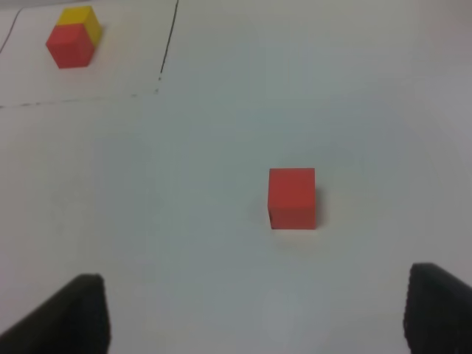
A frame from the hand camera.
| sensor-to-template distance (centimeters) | 56.7 |
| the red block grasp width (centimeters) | 3.9 |
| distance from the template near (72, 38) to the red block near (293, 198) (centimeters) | 36.9 |
